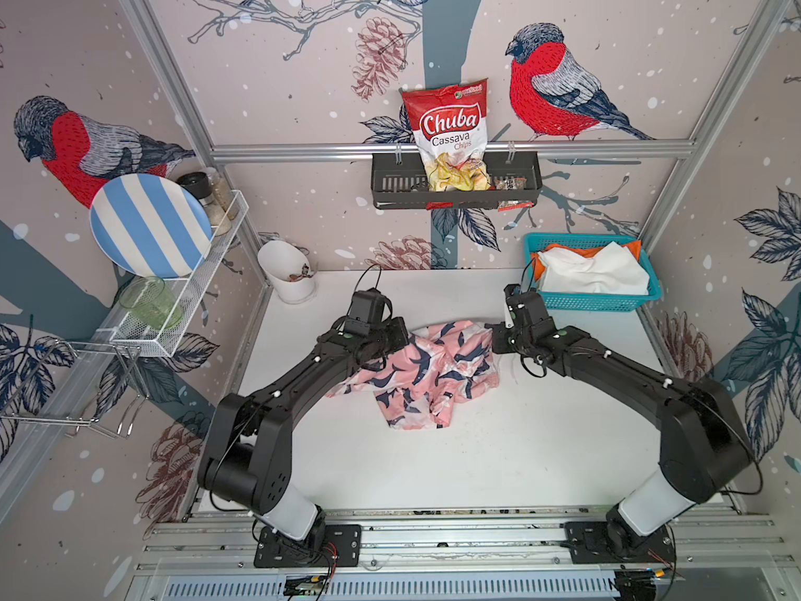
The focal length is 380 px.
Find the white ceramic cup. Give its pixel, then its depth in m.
(287, 267), 1.098 m
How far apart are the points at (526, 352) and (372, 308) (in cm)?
30.4
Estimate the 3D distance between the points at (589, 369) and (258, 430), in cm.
48.0
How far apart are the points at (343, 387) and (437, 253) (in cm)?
54.4
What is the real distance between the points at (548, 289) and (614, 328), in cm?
22.5
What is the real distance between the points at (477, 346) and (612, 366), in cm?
36.0
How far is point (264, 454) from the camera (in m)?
0.448
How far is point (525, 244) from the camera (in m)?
1.187
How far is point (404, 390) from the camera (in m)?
0.959
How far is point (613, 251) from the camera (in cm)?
112.4
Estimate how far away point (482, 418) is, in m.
0.945
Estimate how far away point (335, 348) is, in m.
0.629
